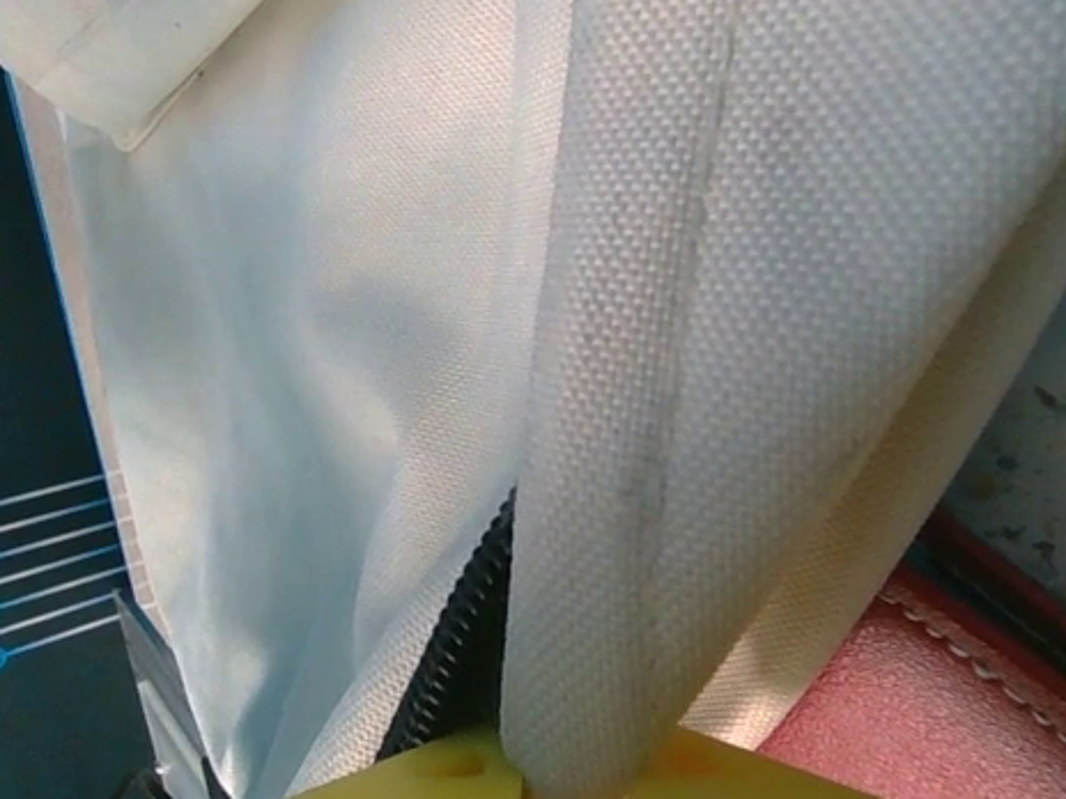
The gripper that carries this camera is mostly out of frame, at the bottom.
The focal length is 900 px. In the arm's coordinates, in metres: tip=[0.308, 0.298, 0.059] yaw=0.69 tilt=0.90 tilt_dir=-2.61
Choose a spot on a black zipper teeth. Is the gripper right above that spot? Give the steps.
Black zipper teeth: at (460, 648)
Where the gripper would land: (698, 692)
Error right in the image ≈ -0.004 m
Error up in the image ≈ 0.016 m
Image right, in the arm's axes = (cos(yaw), sin(yaw)) = (cos(0.69), sin(0.69)) = (0.771, 0.637)
Image up, in the arm's axes = (-sin(yaw), cos(yaw)) = (-0.637, 0.771)
Move = error right × image right + error up × image up = -0.004 × (0.771, 0.637) + 0.016 × (-0.637, 0.771) = (-0.013, 0.010) m
Goal = tip + move = (0.308, 0.298) + (-0.013, 0.010) = (0.295, 0.308) m
Distance to move = √((-0.013)² + 0.010²) = 0.016 m
Lined up (within 0.02 m)? 0.016 < 0.02, so yes
